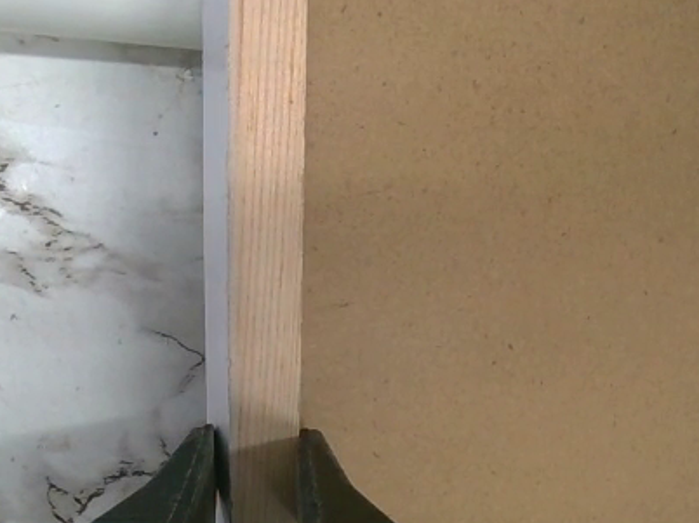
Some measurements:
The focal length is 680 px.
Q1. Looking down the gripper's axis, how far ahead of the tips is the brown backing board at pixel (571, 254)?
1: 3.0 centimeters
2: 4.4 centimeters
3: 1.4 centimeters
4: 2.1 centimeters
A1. 2

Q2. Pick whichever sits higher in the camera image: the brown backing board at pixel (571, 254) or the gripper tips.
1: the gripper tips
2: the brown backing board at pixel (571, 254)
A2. 2

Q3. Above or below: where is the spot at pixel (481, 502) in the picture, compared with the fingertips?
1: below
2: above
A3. 1

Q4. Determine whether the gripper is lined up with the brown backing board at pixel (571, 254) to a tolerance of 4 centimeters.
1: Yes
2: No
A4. 2

